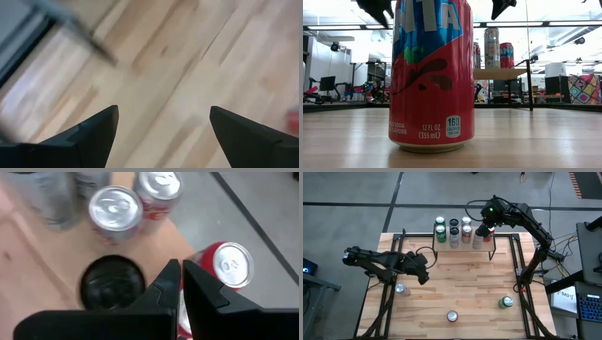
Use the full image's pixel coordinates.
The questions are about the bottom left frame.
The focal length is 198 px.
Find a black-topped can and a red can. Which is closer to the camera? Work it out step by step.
Black-topped can: at (112, 283), depth ~ 15.9 cm
Red can: at (228, 265), depth ~ 23.2 cm
Compare the depths: 15.9 < 23.2
Closer to the camera: black-topped can
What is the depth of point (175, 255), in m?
0.35
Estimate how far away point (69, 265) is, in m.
0.43
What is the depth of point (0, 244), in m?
0.40
